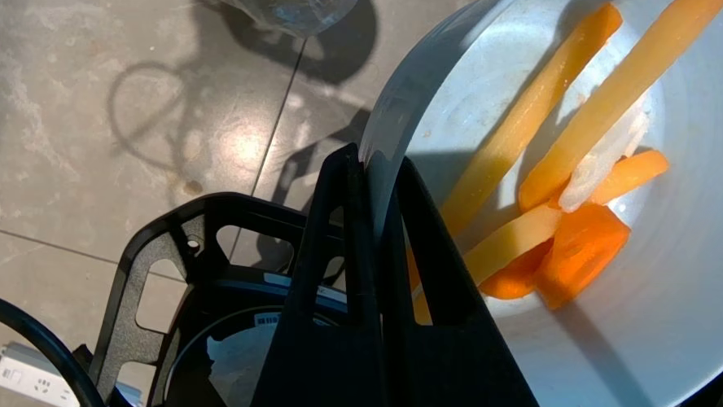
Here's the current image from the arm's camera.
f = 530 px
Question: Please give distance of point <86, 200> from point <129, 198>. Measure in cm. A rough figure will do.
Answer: 6 centimetres

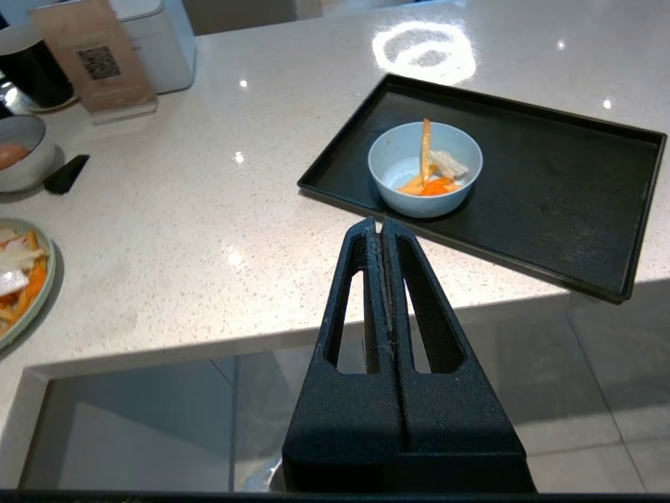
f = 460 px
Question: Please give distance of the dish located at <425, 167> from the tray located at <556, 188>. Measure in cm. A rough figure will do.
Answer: 15 centimetres

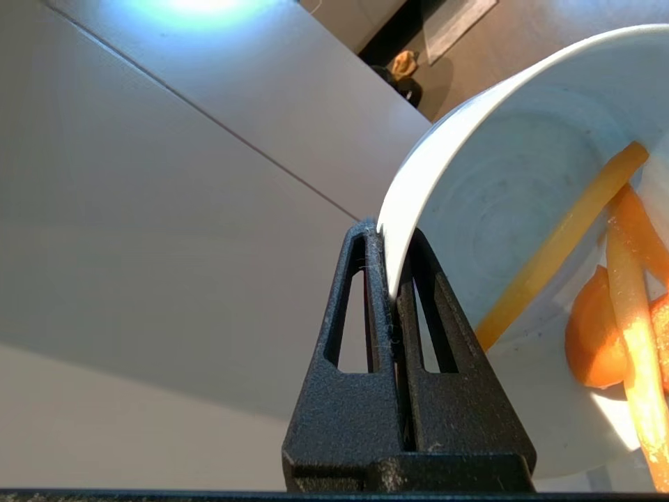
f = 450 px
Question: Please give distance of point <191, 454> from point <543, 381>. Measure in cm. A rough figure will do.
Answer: 18 centimetres

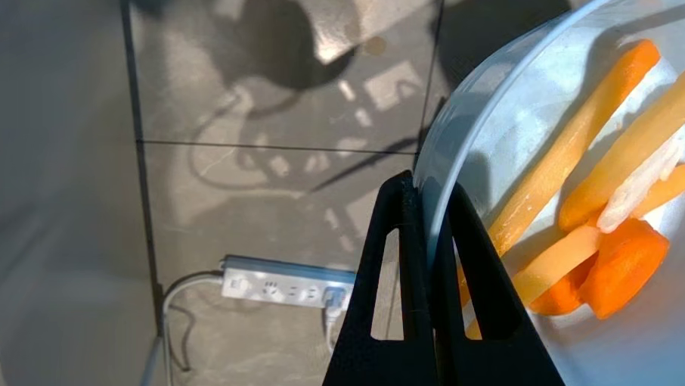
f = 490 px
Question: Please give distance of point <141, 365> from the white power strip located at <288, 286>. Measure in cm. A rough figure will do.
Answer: 23 centimetres

